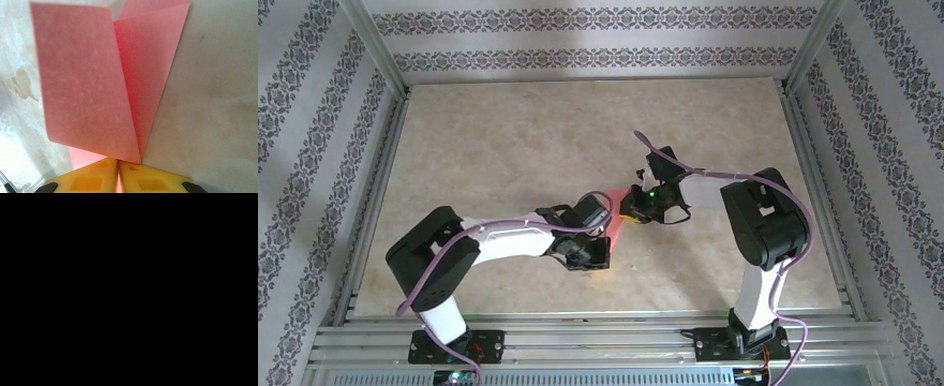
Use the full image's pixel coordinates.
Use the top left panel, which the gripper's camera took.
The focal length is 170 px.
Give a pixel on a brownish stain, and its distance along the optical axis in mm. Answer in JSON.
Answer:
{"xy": [22, 83], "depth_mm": 139}

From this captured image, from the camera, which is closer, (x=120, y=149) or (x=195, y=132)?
(x=195, y=132)

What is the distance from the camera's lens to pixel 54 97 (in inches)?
2.93

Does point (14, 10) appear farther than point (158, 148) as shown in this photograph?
Yes

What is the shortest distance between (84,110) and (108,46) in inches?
1.20

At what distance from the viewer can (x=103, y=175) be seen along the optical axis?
0.224 ft

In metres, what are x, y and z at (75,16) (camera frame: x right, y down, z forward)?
(-0.019, -0.029, 0.061)

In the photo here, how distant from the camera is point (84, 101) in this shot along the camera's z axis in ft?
0.24

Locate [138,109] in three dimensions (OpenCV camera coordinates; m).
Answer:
(0.004, 0.006, 0.071)

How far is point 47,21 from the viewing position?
0.203ft

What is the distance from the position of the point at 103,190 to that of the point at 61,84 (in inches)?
1.76

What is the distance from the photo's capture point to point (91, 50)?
65 millimetres

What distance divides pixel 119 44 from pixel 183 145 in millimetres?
45

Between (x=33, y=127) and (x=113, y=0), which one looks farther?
(x=33, y=127)

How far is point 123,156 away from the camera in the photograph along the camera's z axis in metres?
0.08

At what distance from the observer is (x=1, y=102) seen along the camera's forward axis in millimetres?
205

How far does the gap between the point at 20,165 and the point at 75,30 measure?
29.5cm

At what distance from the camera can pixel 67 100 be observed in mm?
75
